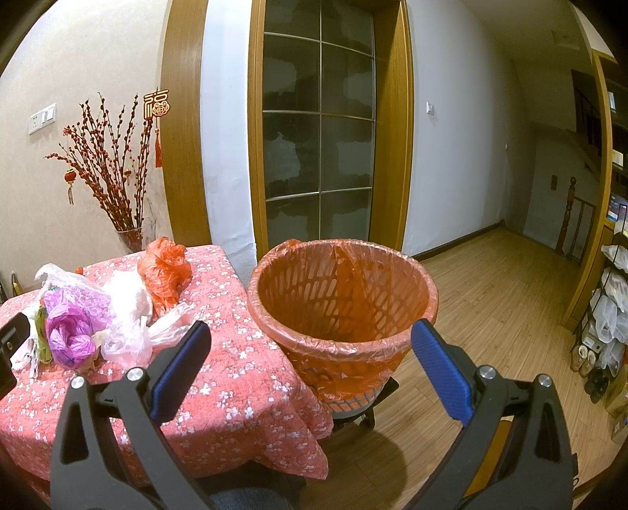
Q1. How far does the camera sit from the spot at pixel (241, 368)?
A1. 0.21 m

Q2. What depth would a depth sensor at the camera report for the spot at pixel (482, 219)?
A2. 2.37 m

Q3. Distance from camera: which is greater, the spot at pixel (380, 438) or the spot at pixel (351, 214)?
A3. the spot at pixel (351, 214)

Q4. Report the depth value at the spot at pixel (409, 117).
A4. 1.23 m

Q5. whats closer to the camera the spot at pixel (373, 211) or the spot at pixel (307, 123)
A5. the spot at pixel (307, 123)

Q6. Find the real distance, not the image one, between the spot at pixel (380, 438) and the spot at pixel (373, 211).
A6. 1.46 m

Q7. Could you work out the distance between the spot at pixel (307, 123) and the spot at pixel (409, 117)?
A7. 0.64 m

